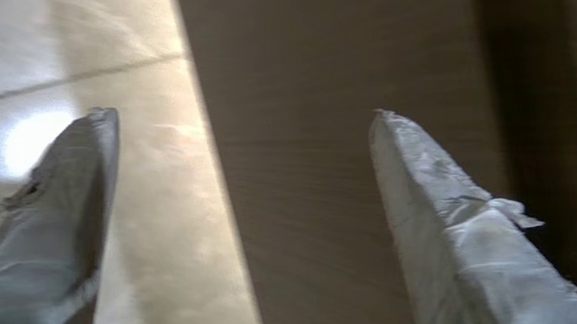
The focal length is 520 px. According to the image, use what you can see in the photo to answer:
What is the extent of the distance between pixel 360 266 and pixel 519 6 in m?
0.163

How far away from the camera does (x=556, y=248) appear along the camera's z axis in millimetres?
191

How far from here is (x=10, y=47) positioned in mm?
518

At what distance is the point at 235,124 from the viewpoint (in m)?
0.375

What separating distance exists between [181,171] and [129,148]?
71 millimetres

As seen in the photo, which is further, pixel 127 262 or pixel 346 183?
pixel 127 262

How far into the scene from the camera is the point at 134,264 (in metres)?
0.592

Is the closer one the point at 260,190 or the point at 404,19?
the point at 404,19

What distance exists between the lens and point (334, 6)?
243 mm

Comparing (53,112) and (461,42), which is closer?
(461,42)

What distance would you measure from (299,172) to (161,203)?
0.334 metres

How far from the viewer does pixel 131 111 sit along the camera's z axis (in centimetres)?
58.7

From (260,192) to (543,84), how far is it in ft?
0.740

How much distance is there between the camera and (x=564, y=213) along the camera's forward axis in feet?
0.598

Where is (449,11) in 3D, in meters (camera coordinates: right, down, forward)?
(0.056, -0.054, 0.195)

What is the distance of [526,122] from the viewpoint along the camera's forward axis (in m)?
0.184

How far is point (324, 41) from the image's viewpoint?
0.258m

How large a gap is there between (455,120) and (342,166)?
80 millimetres

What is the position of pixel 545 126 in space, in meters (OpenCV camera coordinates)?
(0.080, -0.011, 0.178)

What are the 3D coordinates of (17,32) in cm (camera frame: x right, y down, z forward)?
(-29.2, -14.1, 52.1)

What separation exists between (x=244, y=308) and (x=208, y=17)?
0.428m

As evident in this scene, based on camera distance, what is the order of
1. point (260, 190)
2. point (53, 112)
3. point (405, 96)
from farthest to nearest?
point (53, 112), point (260, 190), point (405, 96)

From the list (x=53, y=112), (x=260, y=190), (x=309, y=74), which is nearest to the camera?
(x=309, y=74)
